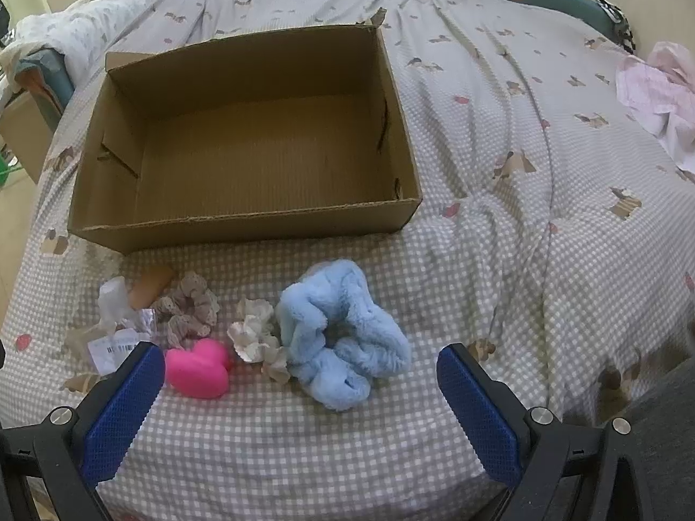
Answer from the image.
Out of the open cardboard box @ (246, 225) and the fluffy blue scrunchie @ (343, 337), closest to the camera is the fluffy blue scrunchie.
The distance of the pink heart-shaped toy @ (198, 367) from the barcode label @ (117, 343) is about 7.9 centimeters.
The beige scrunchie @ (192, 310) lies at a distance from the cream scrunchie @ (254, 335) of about 7.1 centimeters.
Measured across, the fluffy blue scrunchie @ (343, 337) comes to 7.0 centimeters.
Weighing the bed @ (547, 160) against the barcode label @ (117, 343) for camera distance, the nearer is the barcode label.
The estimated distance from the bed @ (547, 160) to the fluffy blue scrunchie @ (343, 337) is 33.4 centimeters.
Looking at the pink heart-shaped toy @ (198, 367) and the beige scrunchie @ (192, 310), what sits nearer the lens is the pink heart-shaped toy.
